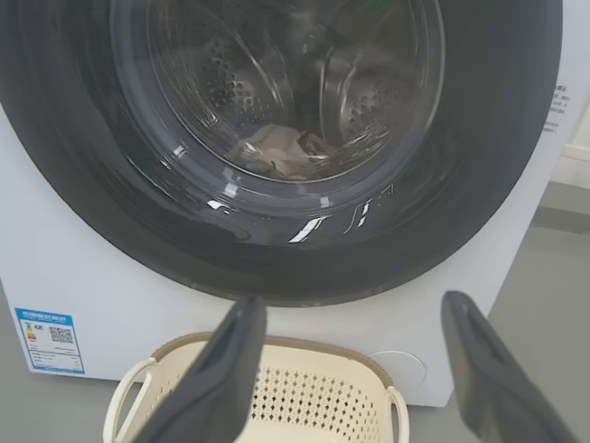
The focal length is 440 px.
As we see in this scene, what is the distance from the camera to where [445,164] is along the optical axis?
0.39 m

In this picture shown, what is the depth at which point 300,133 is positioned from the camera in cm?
45.7

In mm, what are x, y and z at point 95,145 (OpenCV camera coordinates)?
(-171, -66, 411)

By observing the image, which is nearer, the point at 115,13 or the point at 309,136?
the point at 115,13

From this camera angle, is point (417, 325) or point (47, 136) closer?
point (47, 136)

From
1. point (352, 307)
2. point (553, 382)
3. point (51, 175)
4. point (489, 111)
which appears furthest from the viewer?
point (553, 382)

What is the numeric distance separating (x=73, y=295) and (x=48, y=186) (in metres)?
0.14

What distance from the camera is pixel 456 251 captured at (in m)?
0.42

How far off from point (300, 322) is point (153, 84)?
0.30 m

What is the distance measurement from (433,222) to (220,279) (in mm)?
220

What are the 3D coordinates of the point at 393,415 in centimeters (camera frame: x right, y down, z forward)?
(12.7, 25.1, 54.7)

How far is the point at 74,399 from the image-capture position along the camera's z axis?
1.980 ft

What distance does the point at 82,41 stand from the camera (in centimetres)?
38.5

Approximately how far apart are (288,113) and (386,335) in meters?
0.29

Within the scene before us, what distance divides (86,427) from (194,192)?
34.0 centimetres

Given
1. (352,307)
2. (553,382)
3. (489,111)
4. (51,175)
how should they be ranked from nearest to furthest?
(489,111) < (51,175) < (352,307) < (553,382)

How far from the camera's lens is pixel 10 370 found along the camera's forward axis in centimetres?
63.2

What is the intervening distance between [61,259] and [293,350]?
10.73 inches

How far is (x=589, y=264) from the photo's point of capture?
3.473ft

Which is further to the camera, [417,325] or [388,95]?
[417,325]

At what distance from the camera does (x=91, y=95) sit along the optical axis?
0.40m

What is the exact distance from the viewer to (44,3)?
0.36 m

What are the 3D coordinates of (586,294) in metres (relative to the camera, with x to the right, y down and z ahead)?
(0.683, 0.173, 0.930)
